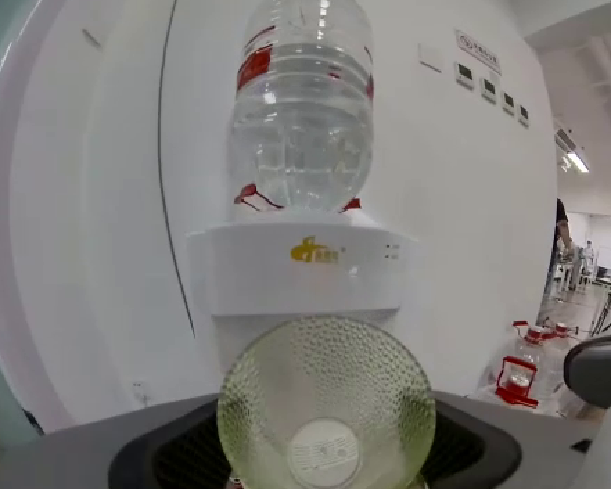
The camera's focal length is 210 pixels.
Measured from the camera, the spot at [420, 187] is 587 mm away.
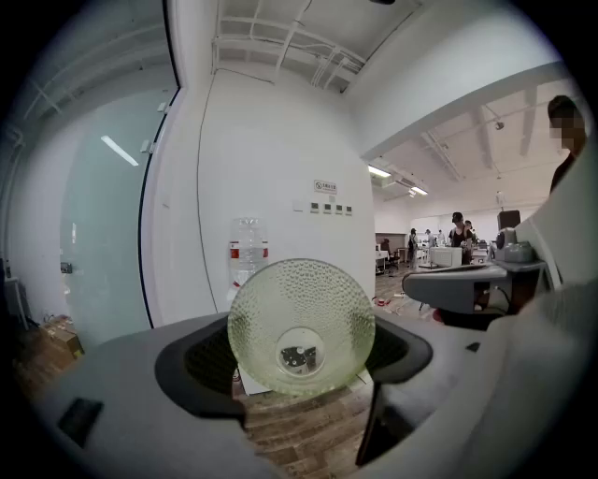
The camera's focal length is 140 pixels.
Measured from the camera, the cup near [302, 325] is 89 mm away.
